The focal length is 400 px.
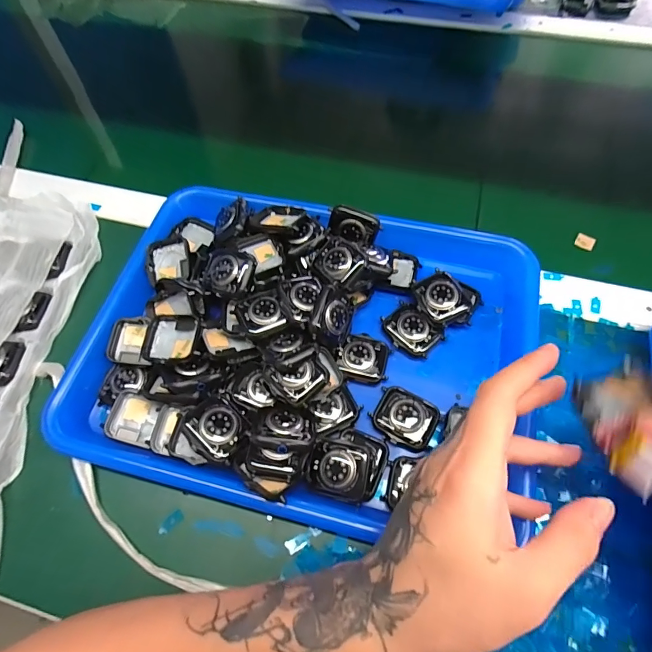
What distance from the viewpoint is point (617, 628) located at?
24.1cm

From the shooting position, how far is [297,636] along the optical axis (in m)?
0.180

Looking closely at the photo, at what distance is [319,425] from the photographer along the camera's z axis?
11.42 inches

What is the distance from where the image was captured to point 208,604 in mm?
207

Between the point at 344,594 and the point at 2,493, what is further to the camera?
the point at 2,493

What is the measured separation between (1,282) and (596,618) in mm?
508

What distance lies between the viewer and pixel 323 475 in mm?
270

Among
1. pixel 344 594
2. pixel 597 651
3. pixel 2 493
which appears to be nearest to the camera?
pixel 344 594

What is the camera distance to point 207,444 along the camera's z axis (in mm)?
264

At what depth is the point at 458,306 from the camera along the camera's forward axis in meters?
0.317

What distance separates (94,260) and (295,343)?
219 mm

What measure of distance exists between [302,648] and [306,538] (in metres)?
0.091

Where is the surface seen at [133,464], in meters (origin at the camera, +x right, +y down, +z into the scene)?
(-0.134, 0.096, 0.281)

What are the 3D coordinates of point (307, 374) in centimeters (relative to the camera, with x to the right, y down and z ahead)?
(-1.3, 3.4, 28.5)

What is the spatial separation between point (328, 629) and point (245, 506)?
0.095 metres

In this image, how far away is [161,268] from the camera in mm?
348

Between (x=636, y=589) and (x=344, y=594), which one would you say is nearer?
(x=344, y=594)

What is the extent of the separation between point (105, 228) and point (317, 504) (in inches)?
12.97

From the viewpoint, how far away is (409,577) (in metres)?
0.177

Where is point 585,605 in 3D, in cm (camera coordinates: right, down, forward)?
(15.8, 17.1, 24.6)

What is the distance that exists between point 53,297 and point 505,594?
37.9 centimetres

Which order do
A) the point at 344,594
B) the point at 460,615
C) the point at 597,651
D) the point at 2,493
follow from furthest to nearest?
the point at 2,493
the point at 597,651
the point at 344,594
the point at 460,615
